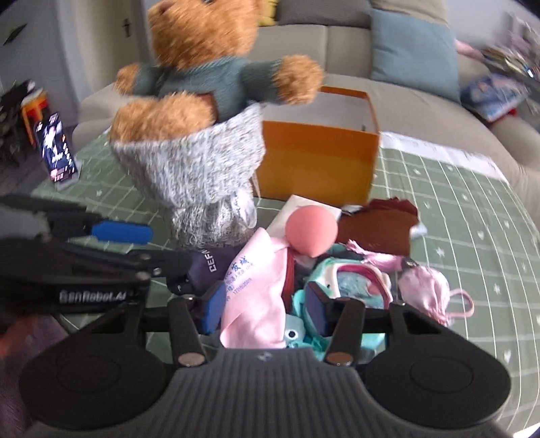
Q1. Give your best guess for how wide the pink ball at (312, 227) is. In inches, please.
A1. 1.9 in

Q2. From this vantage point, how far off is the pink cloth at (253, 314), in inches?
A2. 7.3 in

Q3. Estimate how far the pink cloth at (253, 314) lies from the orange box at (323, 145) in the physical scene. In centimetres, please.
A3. 19.6 cm

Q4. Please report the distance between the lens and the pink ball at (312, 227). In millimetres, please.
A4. 238 mm

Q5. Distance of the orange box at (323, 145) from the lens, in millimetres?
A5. 272 mm

